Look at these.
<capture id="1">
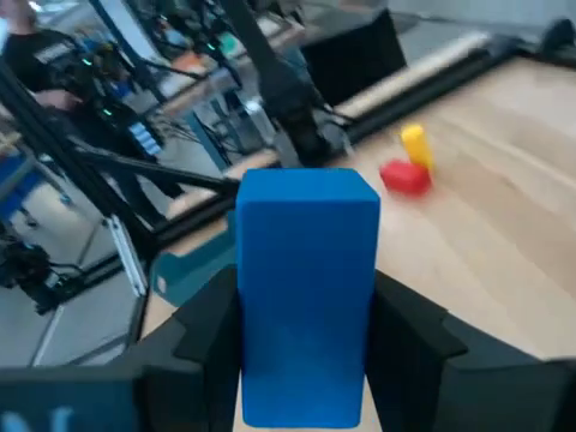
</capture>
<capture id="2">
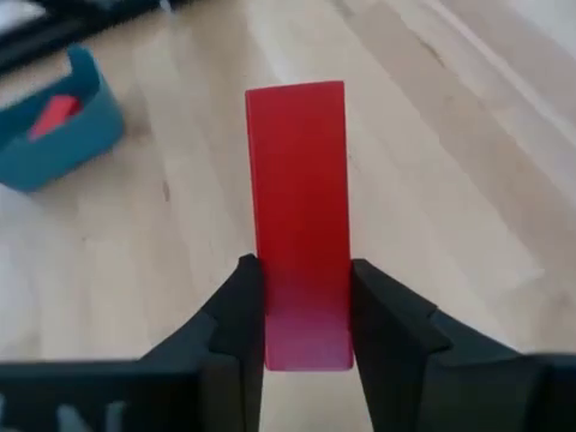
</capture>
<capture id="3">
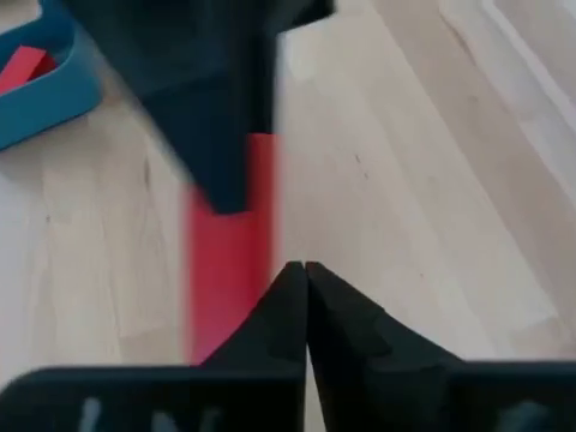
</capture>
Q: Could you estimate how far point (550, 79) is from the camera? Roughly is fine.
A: 12 inches
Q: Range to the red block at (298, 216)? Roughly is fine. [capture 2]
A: 4 inches
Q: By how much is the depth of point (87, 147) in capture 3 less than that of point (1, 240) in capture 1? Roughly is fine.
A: 14 inches
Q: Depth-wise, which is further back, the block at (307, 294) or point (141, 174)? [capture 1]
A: Point (141, 174)
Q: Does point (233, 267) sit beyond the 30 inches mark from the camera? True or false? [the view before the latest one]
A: False
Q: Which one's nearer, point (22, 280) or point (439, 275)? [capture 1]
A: Point (439, 275)
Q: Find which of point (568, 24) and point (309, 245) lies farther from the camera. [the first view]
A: Point (568, 24)
